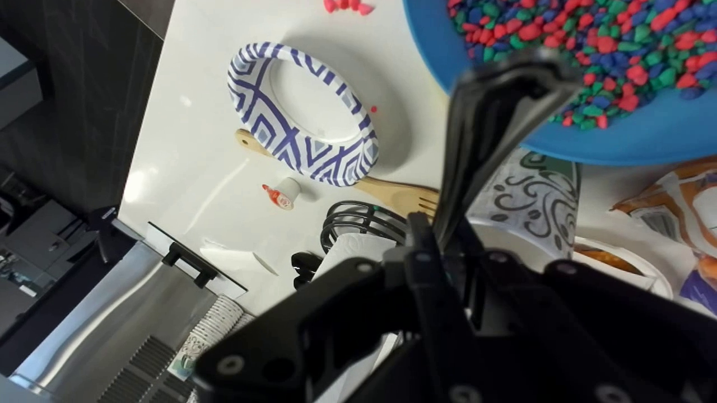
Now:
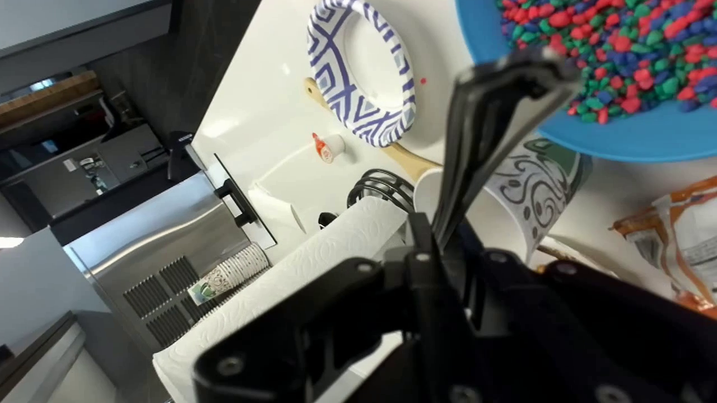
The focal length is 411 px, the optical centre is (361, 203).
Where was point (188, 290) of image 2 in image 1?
[168, 368]
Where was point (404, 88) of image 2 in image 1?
[361, 126]
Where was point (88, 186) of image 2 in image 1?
[12, 290]
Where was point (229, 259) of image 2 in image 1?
[201, 322]
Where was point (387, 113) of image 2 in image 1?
[342, 148]
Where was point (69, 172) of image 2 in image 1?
out of view
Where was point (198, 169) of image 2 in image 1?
[134, 240]
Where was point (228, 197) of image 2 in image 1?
[180, 261]
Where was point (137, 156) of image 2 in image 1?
[53, 237]
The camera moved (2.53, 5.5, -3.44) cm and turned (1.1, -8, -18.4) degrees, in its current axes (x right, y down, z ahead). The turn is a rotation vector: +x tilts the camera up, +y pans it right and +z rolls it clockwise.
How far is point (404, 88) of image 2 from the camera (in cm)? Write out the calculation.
In image 1: (361, 126)
Lens distortion: small
Corrected for the turn = (361, 126) rotated by (-1.1, 8, 18.4) degrees = (441, 146)
Shift in y = 146 - 88 = 58 px
Pixels from centre = 146 - 203 = -57 px
Depth = (focal length * move down - pixels from centre * move ahead) / shift = (411 * 5.5 - (-57) * (-3.44)) / 58 = (2260.5 - 196.08) / 58 = 2064.42 / 58 = 35.6 cm
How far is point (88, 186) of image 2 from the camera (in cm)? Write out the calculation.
In image 1: (12, 290)
Lens distortion: small
Corrected for the turn = (12, 290) rotated by (-1.1, 8, 18.4) degrees = (90, 194)
Shift in y = 194 - 186 = 8 px, too small to triangulate
Estimated depth ~ 550.6 cm
